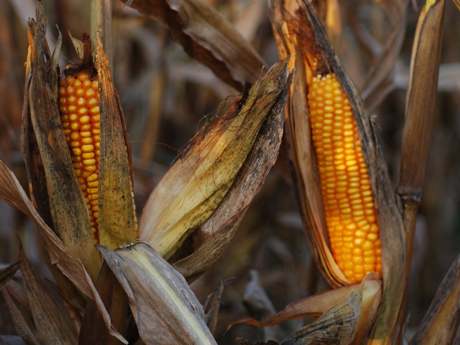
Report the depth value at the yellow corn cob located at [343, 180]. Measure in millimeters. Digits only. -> 541
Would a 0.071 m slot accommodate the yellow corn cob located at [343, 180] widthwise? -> Yes.
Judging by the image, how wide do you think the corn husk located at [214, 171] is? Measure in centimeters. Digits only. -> 6.3
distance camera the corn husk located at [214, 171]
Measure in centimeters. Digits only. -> 49.9
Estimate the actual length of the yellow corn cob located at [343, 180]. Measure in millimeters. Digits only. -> 181
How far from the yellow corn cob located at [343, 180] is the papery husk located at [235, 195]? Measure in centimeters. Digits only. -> 10.1
